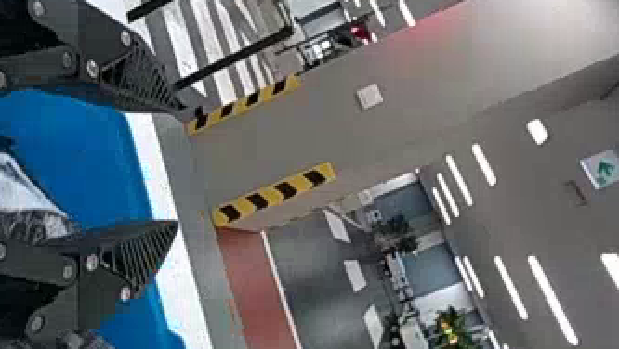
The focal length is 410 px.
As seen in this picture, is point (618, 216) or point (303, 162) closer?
point (303, 162)

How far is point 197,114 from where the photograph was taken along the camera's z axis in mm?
2947

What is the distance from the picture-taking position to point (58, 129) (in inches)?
12.66

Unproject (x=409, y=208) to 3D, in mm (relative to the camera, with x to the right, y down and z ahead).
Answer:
(2790, 952, 11288)

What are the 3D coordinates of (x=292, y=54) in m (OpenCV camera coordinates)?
(-0.361, -2.576, 8.582)

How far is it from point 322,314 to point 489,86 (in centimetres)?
292.3

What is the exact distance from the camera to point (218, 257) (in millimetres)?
2376

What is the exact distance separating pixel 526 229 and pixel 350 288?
2.716m

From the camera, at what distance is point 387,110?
92.19 inches

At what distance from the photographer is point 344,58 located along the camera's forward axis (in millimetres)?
2484

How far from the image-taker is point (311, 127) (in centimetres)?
243.8

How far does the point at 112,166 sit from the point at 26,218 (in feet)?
0.332

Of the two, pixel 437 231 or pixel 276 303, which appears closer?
pixel 276 303

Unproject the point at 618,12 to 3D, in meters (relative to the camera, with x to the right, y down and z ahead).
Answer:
(1.652, -0.873, 2.129)

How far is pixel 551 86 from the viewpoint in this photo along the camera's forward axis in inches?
87.04

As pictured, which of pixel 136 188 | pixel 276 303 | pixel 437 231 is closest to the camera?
pixel 136 188

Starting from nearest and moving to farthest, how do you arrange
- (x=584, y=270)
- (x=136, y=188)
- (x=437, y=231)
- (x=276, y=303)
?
(x=136, y=188) → (x=276, y=303) → (x=584, y=270) → (x=437, y=231)

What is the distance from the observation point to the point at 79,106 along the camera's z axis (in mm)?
313

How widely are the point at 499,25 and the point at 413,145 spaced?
2.769 ft

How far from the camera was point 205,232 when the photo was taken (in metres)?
2.341

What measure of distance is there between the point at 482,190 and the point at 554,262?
193.1cm

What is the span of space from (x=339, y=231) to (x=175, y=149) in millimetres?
5579

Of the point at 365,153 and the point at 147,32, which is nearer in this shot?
the point at 365,153
